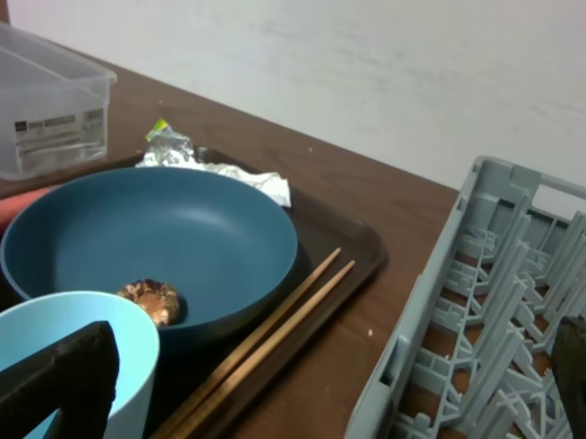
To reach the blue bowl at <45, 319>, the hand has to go left.
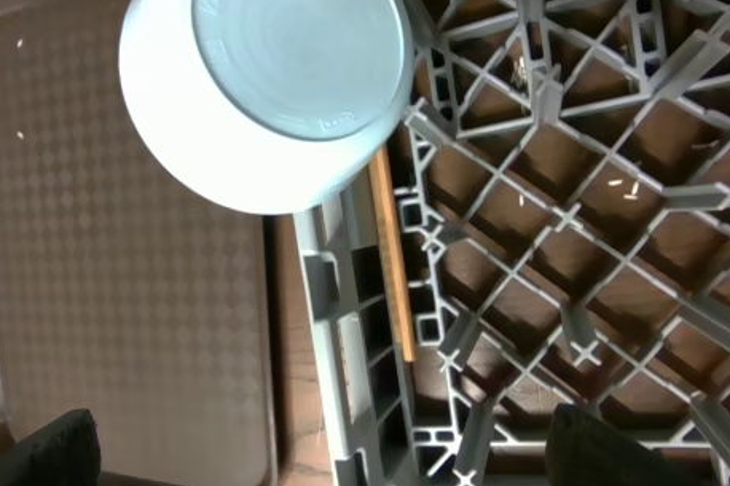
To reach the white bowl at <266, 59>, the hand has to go left.
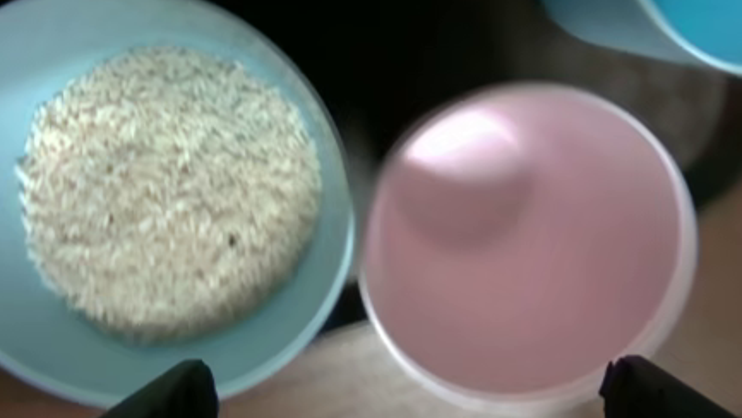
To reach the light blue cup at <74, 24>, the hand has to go left.
